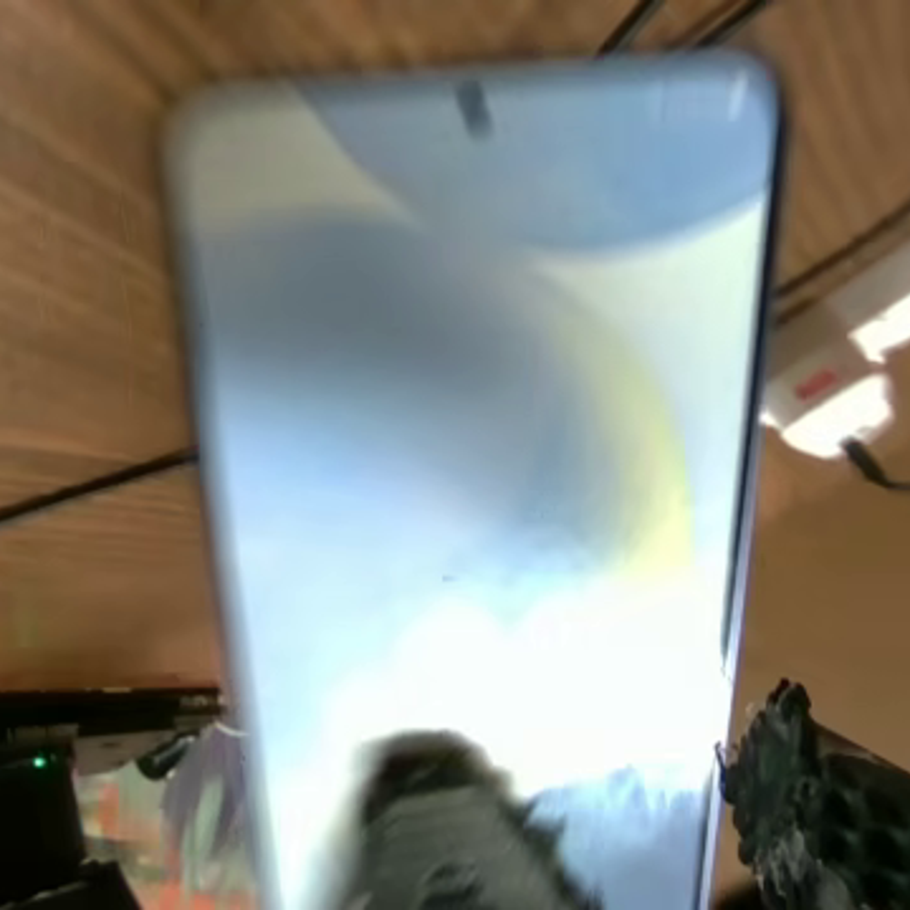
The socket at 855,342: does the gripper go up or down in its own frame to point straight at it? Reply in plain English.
In gripper coordinates, pointing straight at the socket at 855,342 requires the gripper to move down.

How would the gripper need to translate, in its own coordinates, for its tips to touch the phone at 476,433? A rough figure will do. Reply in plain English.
Using the gripper's own axes, the move from the fingertips to the phone at 476,433 is 15 mm to the right, 28 mm up and 26 mm forward.

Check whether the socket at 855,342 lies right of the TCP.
yes

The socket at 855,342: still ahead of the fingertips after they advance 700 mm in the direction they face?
no

